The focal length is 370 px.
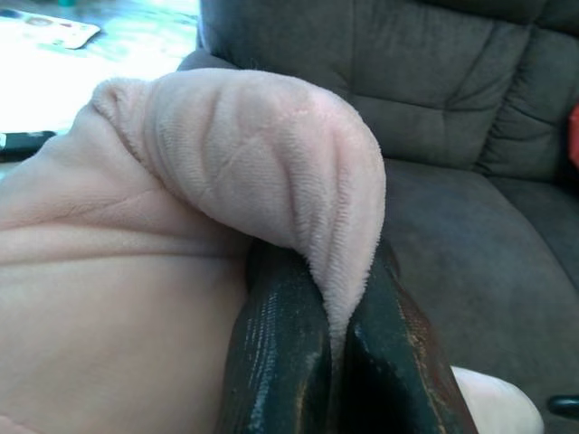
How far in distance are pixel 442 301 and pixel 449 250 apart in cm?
10.1

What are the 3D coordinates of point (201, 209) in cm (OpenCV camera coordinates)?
(-2.2, -0.1, 8.7)

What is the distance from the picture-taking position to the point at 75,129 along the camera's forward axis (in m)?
0.099

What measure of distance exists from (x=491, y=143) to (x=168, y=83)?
37.01 inches

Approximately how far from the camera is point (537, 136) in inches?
33.66

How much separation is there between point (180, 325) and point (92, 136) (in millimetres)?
55

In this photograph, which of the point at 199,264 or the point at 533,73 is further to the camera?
the point at 533,73

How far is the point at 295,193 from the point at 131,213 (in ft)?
0.167

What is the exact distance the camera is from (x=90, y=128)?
97 millimetres

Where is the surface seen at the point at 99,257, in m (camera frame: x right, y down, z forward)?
(-0.049, 0.011, 0.092)

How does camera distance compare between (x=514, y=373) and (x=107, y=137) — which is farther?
(x=514, y=373)

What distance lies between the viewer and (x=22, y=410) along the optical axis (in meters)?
0.073

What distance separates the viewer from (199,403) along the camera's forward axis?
80 millimetres

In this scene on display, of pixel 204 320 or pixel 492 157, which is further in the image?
pixel 492 157

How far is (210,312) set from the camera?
9.3 centimetres

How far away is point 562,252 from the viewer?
26.99 inches

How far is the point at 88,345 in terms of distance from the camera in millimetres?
81
